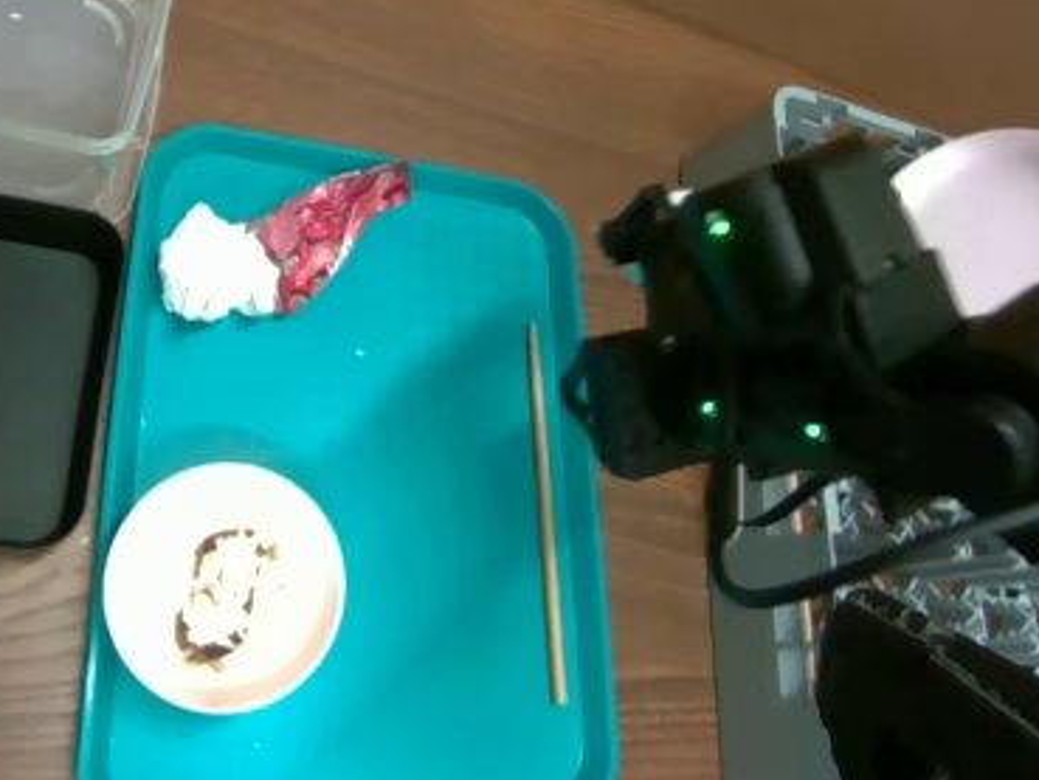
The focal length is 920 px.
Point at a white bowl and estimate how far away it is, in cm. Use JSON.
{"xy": [221, 497], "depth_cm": 48.2}
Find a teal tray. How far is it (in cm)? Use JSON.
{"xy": [364, 395], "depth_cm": 57.0}
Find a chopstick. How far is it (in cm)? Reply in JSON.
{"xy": [539, 392], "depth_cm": 61.4}
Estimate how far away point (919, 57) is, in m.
0.81
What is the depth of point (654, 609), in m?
0.59
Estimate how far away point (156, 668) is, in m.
0.45
